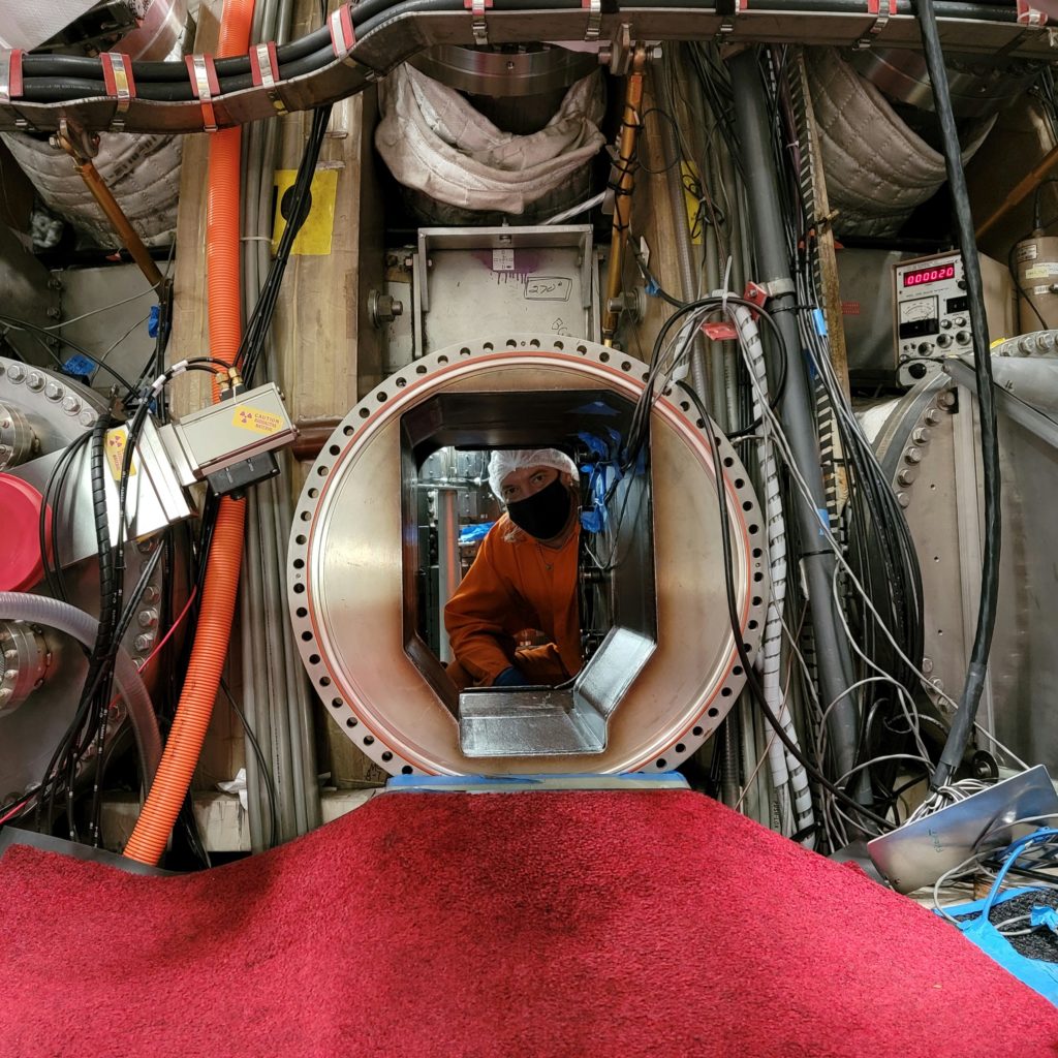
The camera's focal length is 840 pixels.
Q: From end to end, how long is the insulation blanket near (480, 148)? Tell me briefly.
A: Roughly 0.45 meters.
Q: I want to know how far the metal pipe near (794, 398) is from the camera. Tell me briefly.
A: 1.48 meters, roughly.
Q: Which of the insulation blanket near (480, 148) and the flexible conduit near (774, 619) is at the greater distance from the camera? Tell me briefly.
A: It's the insulation blanket.
Q: What length does the copper pipe near (623, 192) have? Tell me briefly.
A: Somewhere around 0.57 meters.
Q: Measure how far the copper pipe near (623, 192) and the person inside vessel near (523, 580) are from each other. Tell me briefly.
A: Around 1.30 meters, point to point.
Q: For this photo, is the copper pipe near (623, 192) or the person inside vessel closer to the camera? Tell me briefly.
A: The copper pipe, I think.
